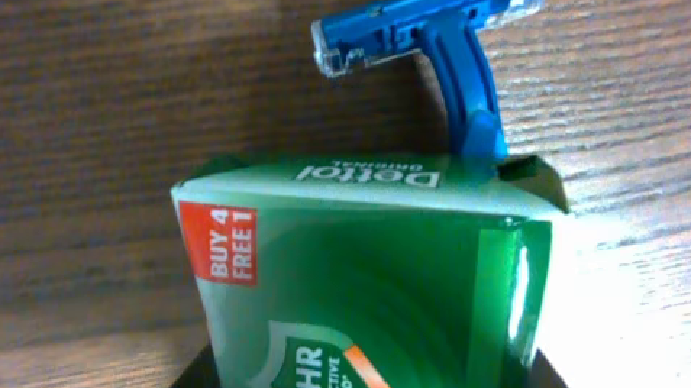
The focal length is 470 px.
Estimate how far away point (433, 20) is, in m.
0.081
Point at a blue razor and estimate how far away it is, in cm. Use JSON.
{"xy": [426, 20], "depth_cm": 8.2}
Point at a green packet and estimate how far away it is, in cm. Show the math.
Location: (373, 258)
Edge pixels: (203, 301), (541, 301)
Size in pixels = 541 - 203 = 338 px
True size ≈ 4.4 cm
Distance from the camera = focal length × true size / size in pixels = 470 × 4.4 / 338 = 6.1 cm
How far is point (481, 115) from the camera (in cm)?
8.0
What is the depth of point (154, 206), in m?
0.094
